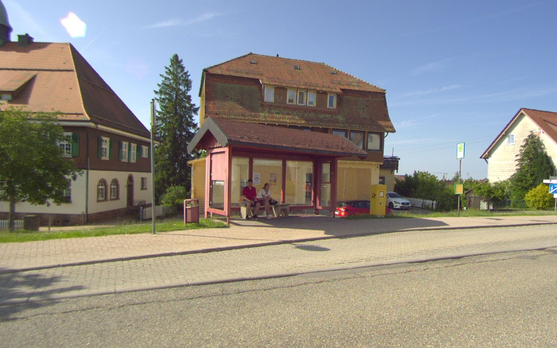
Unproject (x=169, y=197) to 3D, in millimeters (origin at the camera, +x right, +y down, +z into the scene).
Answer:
(-15584, 3273, 48936)

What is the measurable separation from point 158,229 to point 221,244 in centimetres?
222

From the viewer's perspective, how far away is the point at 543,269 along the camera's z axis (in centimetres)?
645

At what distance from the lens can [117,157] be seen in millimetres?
33173

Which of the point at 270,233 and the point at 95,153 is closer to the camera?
the point at 270,233

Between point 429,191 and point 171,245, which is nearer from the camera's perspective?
point 171,245

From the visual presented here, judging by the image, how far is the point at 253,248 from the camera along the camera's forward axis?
7864 millimetres

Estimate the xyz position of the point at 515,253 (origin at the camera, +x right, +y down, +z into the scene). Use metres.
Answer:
(5.68, 1.84, 8.08)

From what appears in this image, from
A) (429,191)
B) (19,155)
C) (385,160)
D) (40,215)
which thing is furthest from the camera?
(385,160)

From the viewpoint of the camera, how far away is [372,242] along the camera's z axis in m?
8.65

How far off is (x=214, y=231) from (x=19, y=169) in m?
18.1

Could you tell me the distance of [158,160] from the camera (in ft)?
170

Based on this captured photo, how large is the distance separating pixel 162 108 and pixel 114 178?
964 inches

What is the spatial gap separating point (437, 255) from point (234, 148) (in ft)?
25.6

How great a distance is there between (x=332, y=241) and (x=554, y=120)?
4378 centimetres

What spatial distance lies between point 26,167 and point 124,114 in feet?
56.0

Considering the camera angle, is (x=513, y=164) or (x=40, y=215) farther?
(x=513, y=164)

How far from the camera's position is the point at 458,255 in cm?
780

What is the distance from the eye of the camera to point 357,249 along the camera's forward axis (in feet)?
25.8

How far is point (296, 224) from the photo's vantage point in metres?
10.8

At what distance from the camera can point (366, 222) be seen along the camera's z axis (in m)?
11.7

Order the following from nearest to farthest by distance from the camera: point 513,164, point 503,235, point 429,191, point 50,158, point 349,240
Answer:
point 349,240 → point 503,235 → point 50,158 → point 429,191 → point 513,164

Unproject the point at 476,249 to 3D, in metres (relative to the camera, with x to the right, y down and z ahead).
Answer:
(4.88, 1.79, 8.33)
